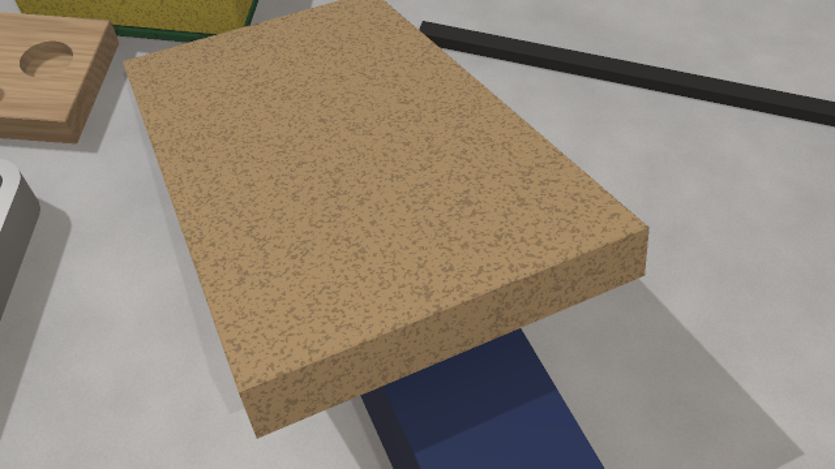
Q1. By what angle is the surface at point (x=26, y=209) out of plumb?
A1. 0 degrees.

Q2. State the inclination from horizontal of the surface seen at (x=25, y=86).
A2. 0 degrees.

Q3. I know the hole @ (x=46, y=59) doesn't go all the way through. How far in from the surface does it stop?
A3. 0.007 m.

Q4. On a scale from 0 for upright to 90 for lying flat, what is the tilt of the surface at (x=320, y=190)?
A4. 72 degrees.

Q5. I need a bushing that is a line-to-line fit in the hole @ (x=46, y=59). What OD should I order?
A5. 0.023 m.

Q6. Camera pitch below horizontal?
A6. 56 degrees.

